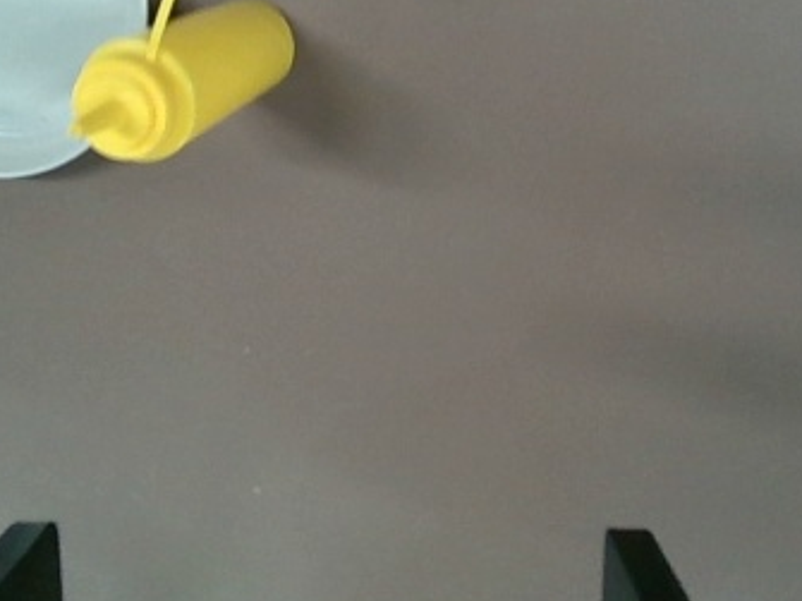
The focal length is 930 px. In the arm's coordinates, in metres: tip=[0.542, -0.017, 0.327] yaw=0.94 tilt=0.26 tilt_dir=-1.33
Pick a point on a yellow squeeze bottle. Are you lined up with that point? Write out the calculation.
Yellow squeeze bottle: pixel (147, 94)
Where the gripper would land: (480, 134)
Error right in the picture ~ -0.109 m
Error up in the picture ~ 0.046 m
Picture right, in the arm's axes = (cos(yaw), sin(yaw)) = (cos(0.94), sin(0.94)) = (0.590, 0.808)
Picture up, in the arm's axes = (-sin(yaw), cos(yaw)) = (-0.808, 0.590)
Move = error right * picture right + error up * picture up = -0.109 * (0.590, 0.808) + 0.046 * (-0.808, 0.590) = (-0.101, -0.061) m
New position = tip + move = (0.542, -0.017) + (-0.101, -0.061) = (0.441, -0.078) m
Distance to move = sqrt((-0.101)**2 + (-0.061)**2) = 0.118 m
Lined up (within 0.02 m)? 0.118 >= 0.02, so no
